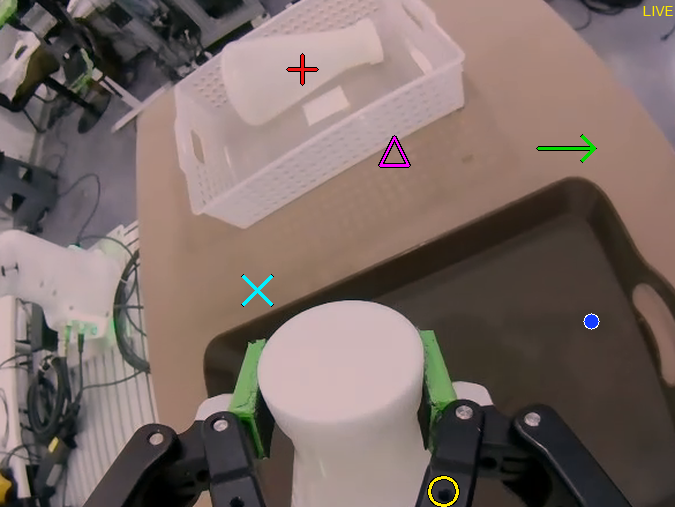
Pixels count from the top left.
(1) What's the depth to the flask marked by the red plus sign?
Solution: about 16.4 in
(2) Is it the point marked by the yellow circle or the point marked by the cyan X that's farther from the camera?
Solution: the point marked by the cyan X
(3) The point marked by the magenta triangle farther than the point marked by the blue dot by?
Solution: about 4.7 in
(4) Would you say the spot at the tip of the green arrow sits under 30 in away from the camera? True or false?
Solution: true
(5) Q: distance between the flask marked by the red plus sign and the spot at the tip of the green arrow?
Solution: about 11.8 in
